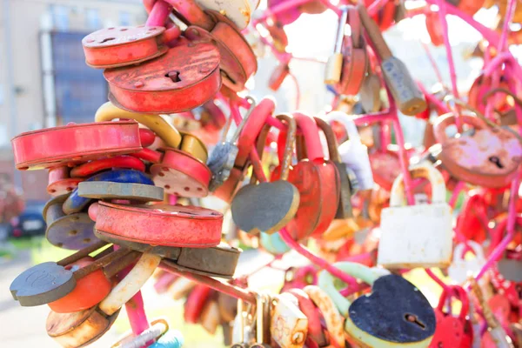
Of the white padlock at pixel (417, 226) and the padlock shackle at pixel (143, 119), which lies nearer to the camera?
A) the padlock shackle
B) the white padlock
A
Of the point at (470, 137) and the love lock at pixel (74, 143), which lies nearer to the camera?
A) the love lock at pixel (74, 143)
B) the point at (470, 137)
A
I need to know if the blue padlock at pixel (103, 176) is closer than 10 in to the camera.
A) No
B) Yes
A
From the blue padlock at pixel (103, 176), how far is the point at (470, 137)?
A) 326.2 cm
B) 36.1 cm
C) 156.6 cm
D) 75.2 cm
B
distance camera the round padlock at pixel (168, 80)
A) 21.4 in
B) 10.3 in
A
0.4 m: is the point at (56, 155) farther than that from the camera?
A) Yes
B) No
A
